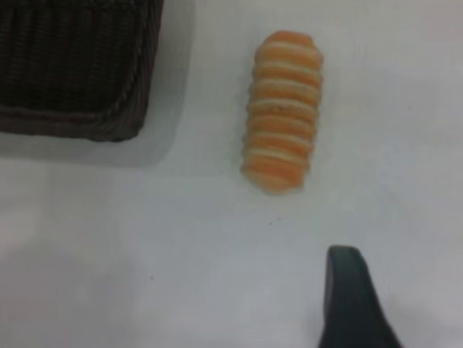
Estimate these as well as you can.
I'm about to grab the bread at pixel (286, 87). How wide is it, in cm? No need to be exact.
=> 6cm.
